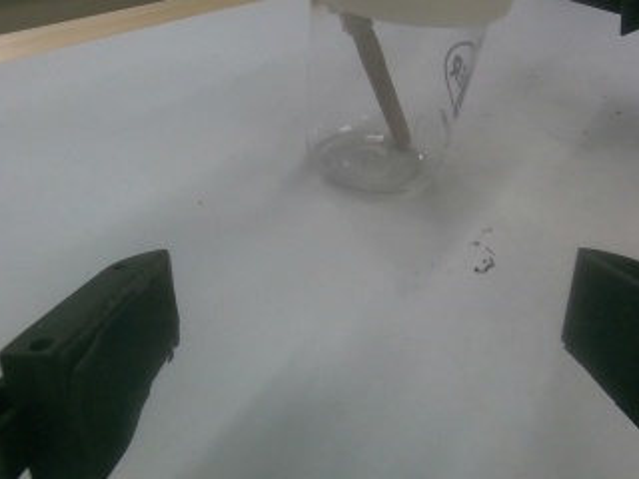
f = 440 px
Along the viewing direction, how far away is the point at (x=158, y=44)? [cm]
Answer:
about 31.4 centimeters
Of the two, the point at (x=416, y=246) and the point at (x=246, y=126), which is closest to the camera?
Answer:
the point at (x=416, y=246)
What depth does the camera see the point at (x=134, y=370) at? [cm]
Answer:
about 7.4 centimeters
